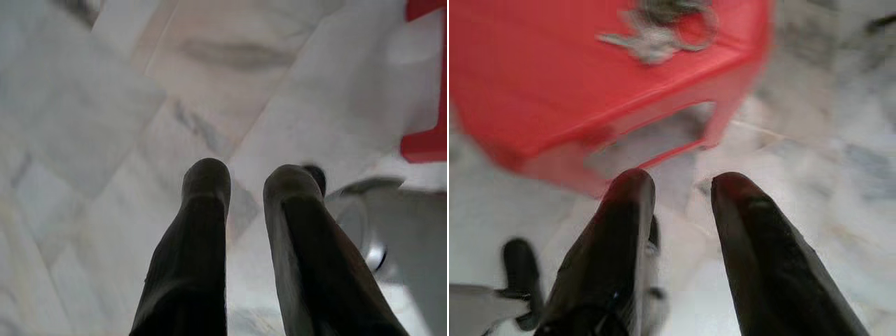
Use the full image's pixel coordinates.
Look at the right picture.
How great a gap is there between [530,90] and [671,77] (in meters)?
0.107

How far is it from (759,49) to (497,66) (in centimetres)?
20.3

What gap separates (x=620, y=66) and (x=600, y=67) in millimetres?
16

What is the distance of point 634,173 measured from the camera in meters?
0.118

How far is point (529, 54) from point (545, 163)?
8.3 cm

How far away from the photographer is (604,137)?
0.225 metres

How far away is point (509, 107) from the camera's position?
0.212 meters

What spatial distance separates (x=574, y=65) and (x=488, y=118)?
0.075 metres

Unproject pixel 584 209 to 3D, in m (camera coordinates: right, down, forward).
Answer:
(-0.200, 0.105, 0.648)

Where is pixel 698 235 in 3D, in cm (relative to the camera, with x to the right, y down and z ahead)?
(6.2, 16.7, 65.8)

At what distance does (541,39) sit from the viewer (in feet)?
0.703

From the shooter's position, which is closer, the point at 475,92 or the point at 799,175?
the point at 475,92

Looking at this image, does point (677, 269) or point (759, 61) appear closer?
point (759, 61)

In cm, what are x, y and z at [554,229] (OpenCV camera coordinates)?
(-26.7, 15.3, 64.4)

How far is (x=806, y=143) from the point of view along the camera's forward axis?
2.250ft

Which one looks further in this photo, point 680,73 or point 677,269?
point 677,269

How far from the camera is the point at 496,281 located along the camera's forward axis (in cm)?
63.5

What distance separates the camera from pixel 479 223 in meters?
0.639

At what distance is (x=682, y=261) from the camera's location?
0.653 m

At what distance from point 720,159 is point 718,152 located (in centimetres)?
1.5

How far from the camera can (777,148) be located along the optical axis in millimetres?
678
